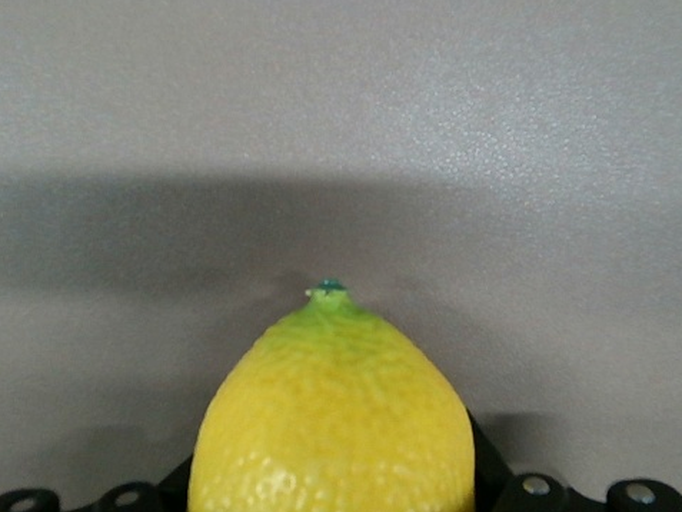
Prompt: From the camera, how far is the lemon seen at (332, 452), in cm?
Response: 9.5 centimeters

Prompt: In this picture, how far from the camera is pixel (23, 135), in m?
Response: 0.148 meters

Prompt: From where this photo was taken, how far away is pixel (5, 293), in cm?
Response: 15.4 centimeters

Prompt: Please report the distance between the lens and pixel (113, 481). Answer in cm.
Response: 15.9 centimeters

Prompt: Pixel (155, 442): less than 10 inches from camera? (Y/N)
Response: Y

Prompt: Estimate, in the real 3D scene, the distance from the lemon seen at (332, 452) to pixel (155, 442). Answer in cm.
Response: 8.0 centimeters

